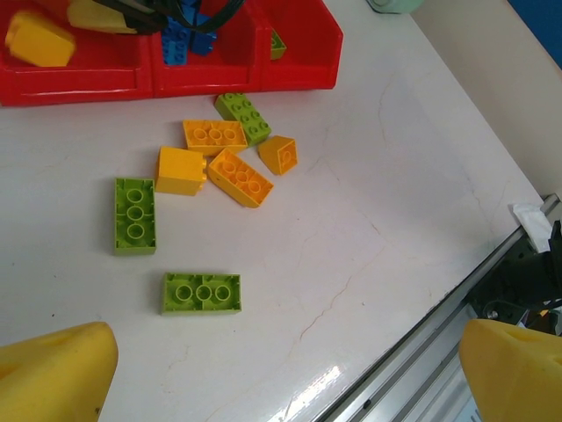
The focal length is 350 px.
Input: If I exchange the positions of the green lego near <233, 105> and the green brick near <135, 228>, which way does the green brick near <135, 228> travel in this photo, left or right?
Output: Right
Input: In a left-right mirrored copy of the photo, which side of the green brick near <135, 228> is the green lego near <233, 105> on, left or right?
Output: Left
